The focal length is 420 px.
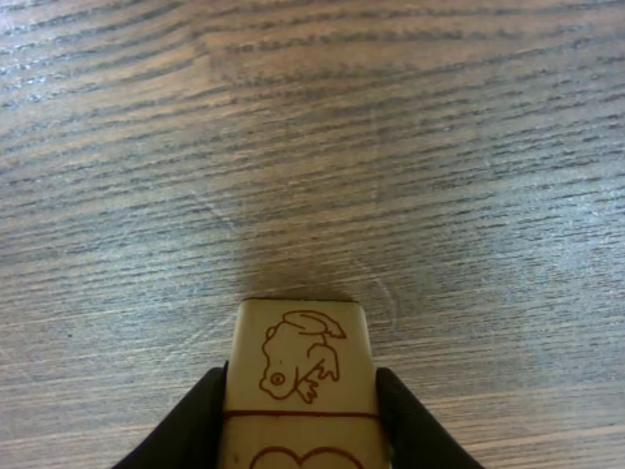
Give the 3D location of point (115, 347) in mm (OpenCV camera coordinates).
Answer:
(-53, 30, 110)

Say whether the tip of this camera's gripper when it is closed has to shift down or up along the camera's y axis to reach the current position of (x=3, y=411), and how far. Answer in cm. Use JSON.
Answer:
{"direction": "down", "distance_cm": 1.9}

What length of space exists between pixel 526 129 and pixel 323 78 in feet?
0.130

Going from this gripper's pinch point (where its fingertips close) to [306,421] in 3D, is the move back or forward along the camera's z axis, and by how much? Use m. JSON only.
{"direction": "back", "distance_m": 0.019}

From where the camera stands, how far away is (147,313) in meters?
0.104

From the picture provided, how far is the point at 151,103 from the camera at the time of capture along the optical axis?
0.076m

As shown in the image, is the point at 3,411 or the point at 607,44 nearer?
the point at 607,44

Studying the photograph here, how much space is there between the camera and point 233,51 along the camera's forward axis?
0.234 feet

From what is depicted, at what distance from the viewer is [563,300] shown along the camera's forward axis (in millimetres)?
104

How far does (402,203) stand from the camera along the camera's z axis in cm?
8.8

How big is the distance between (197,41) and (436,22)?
0.040 metres

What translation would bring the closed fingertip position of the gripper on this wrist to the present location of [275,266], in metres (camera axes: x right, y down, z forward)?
(-0.006, -0.027, 0.002)

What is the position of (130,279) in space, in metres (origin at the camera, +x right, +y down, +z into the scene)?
(-0.043, 0.011, 0.098)

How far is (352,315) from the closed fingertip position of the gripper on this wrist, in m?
0.020

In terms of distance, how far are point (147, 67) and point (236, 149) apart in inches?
0.82

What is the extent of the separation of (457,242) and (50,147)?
0.283 ft

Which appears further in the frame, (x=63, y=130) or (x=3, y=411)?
(x=3, y=411)

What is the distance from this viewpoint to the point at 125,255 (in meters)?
0.094

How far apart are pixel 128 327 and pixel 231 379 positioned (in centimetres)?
4.0

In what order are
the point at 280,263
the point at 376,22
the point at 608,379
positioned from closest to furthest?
the point at 376,22 → the point at 280,263 → the point at 608,379

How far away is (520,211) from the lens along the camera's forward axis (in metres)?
0.090

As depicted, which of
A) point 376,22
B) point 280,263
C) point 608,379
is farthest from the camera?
point 608,379

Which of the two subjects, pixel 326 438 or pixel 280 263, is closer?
pixel 326 438

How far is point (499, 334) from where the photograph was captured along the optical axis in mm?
110

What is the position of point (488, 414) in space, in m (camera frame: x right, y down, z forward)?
(0.054, 0.055, 0.129)

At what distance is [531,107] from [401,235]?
1.36 inches

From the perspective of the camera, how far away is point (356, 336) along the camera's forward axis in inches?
3.65
